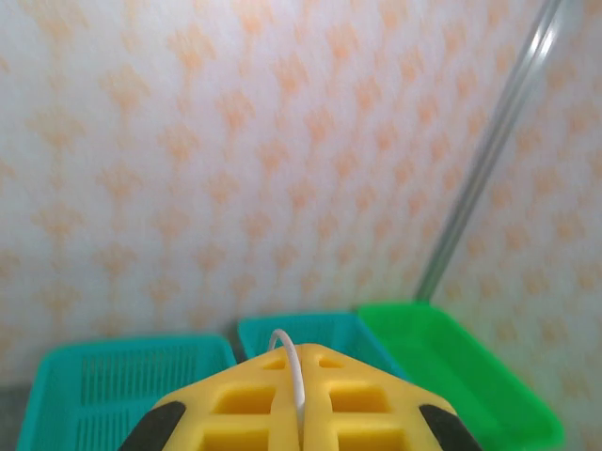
**Check which of the spot at (86, 61) and the spot at (282, 119) is farther from the camera.**
spot at (282, 119)

**Figure out whether the spot at (322, 86) or the spot at (483, 173) is nearer the camera.**
spot at (322, 86)

**Estimate how far from the lens the spot at (405, 51) is. [inches] Digits only.**
23.8

**Taking depth into account, what's the distance between the spot at (405, 51) and the spot at (282, 119)? [inches] Digits only.**
9.4

**I'm wondering how far the spot at (86, 61) is from the spot at (483, 173). [inches] Digits only.**
29.6

